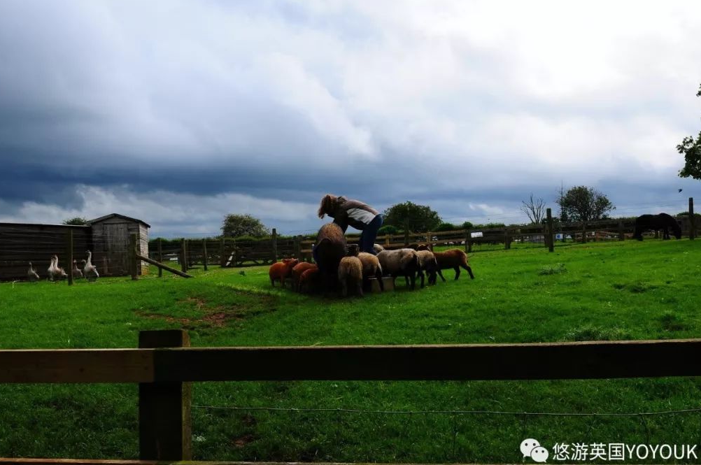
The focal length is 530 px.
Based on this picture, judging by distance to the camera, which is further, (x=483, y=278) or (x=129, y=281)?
(x=129, y=281)

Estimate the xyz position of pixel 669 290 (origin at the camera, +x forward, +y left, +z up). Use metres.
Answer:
(11.79, -7.01, -1.28)

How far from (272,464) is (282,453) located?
9.71 ft

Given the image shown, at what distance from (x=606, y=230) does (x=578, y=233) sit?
295cm

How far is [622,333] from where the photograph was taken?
8.48 meters

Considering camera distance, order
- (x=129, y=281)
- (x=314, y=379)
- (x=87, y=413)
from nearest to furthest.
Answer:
1. (x=314, y=379)
2. (x=87, y=413)
3. (x=129, y=281)

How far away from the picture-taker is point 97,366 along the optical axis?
319 centimetres

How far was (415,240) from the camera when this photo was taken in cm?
3223

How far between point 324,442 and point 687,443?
384 cm

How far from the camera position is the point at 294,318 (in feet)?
36.9

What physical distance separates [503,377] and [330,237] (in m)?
11.2

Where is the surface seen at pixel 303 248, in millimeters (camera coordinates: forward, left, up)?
(25459, 2228, -775)

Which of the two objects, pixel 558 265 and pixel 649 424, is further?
pixel 558 265

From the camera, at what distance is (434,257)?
15500 millimetres

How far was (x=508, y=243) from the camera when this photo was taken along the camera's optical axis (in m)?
33.9

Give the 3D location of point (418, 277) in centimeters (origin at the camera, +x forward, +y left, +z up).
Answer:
(1553, -198, -131)

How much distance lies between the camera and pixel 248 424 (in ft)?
20.7

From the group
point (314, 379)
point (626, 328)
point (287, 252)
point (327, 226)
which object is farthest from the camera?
point (287, 252)

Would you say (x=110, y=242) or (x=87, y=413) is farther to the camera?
(x=110, y=242)

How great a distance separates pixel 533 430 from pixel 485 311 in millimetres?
4828

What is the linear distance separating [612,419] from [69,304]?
40.5 feet

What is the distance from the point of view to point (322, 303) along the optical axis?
12.9m

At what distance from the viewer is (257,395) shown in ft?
23.5
